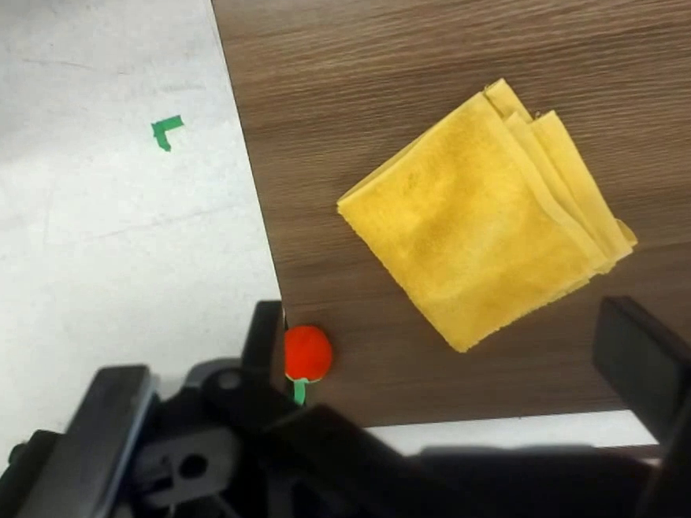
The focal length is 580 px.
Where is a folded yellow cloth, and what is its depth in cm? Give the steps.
Pixel: (479, 221)
Edge pixels: (402, 288), (579, 154)
Size in the image = √((579 − 402)² + (288 − 154)²) = 222 px
True size ≈ 18.8 cm
Distance from the camera = focal length × true size ÷ size in the image = 580 × 18.8 ÷ 222 = 49.1 cm
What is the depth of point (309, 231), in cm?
53.7
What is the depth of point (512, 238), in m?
0.49
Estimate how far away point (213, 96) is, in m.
1.21
